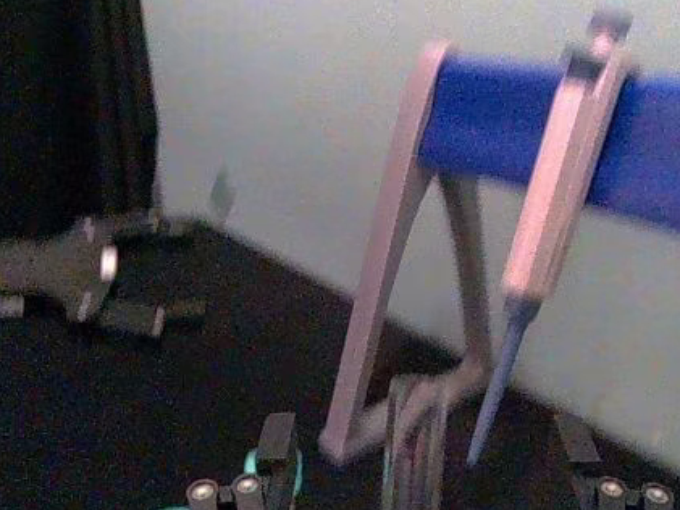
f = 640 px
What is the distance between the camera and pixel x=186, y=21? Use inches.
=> Looks like 33.7 inches.
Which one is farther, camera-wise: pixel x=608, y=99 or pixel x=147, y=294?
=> Pixel x=147, y=294 is more distant.
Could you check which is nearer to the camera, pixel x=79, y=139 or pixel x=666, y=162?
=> Pixel x=666, y=162, it seems.
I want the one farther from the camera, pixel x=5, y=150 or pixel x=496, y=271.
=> Pixel x=5, y=150, by depth.
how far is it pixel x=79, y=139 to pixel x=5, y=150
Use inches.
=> It comes to 4.1 inches.
